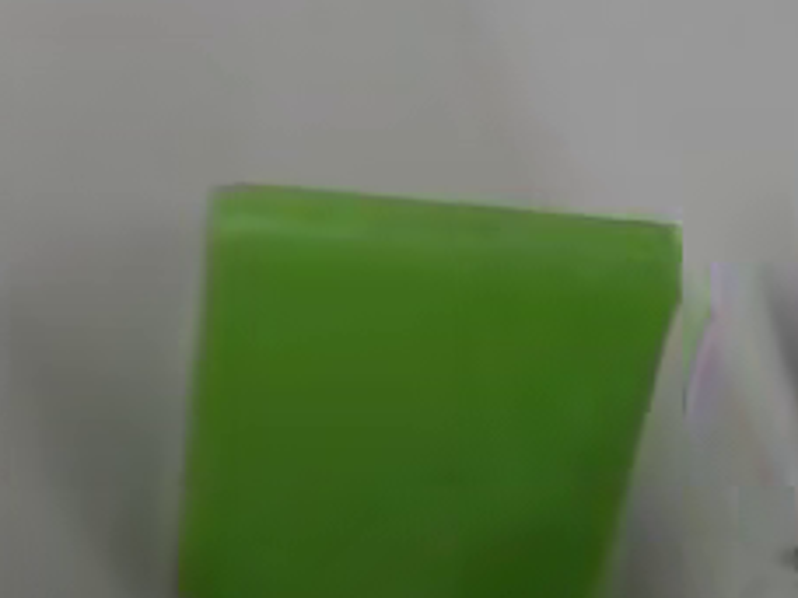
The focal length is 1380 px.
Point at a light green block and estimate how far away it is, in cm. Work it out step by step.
Pixel: (425, 379)
Edge pixels: (192, 397), (634, 444)
Size in pixels = √((634 − 192)² + (444 − 397)²) = 444 px
Physical size ≈ 2.9 cm
Depth = focal length × physical size / size in pixels = 1380 × 2.9 / 444 = 9.0 cm
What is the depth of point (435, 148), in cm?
12.9
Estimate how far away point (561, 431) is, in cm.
9.0
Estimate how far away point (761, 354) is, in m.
0.116
